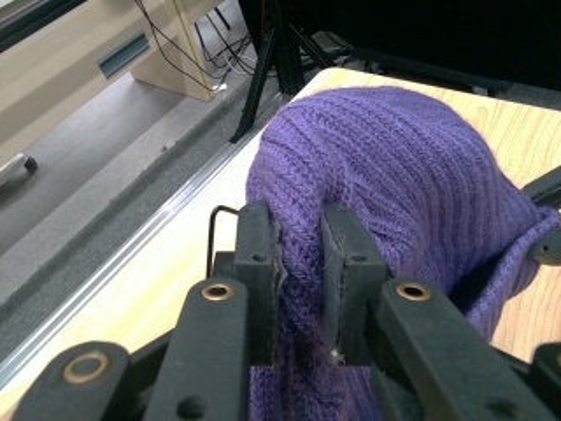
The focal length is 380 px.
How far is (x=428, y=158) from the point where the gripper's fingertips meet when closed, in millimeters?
57

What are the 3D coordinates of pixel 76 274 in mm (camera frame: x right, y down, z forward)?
(-676, 212, 1212)

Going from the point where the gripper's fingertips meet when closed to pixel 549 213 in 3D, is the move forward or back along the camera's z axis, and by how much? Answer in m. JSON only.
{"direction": "forward", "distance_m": 0.092}

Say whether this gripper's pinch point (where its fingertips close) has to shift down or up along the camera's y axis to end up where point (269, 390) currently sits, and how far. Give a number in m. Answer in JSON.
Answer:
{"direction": "down", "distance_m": 0.037}

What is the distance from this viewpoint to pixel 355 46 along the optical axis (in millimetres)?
1565

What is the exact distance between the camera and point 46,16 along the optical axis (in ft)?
2.568

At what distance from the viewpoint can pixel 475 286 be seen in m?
0.183

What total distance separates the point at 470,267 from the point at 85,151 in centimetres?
173.5

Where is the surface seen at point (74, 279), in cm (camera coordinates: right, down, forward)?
(-67.6, 22.7, 120.0)

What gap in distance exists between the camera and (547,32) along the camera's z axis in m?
1.098

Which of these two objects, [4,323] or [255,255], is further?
[4,323]

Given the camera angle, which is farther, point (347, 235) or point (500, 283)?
point (500, 283)

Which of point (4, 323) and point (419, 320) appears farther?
point (4, 323)

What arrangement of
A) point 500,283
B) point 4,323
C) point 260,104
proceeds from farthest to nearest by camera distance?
1. point 260,104
2. point 4,323
3. point 500,283

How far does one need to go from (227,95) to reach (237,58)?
0.273 meters

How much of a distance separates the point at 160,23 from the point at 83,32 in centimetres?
30.2

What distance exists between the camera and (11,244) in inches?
52.72

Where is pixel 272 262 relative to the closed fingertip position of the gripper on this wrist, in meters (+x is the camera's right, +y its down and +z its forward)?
(-0.003, 0.003, -0.035)

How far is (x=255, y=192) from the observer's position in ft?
0.392

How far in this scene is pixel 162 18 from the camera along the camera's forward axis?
53.73 inches

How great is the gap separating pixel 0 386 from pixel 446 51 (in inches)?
68.03

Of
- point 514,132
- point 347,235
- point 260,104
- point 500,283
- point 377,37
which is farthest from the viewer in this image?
point 260,104

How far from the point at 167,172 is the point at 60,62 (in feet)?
1.647

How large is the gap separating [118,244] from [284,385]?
4.230 ft

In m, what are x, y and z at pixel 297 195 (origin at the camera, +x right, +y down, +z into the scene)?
(0.004, -0.004, 0.104)

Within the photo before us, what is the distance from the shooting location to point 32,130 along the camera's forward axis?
114.5 cm

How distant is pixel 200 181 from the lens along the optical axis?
136.6 cm
